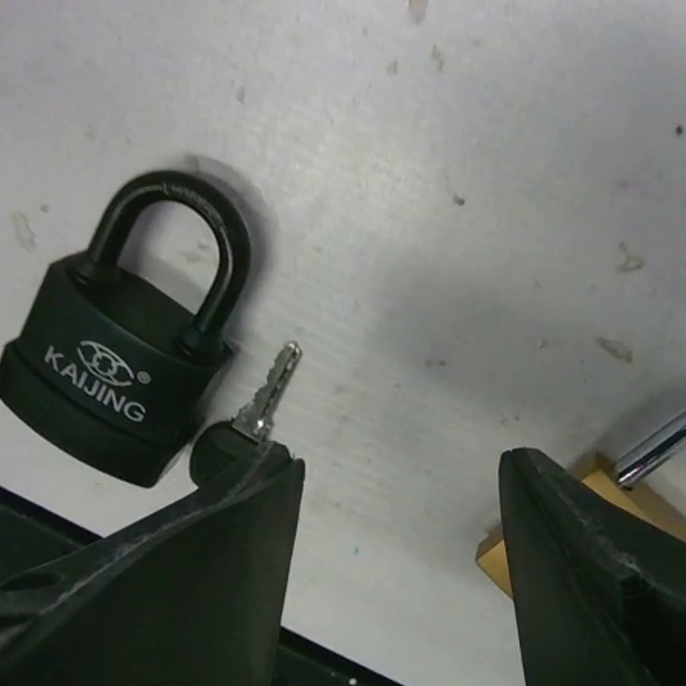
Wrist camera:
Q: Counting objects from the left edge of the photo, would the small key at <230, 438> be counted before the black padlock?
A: no
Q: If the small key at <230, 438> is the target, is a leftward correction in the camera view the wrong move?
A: no
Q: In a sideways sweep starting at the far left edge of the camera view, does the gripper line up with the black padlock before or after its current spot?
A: before
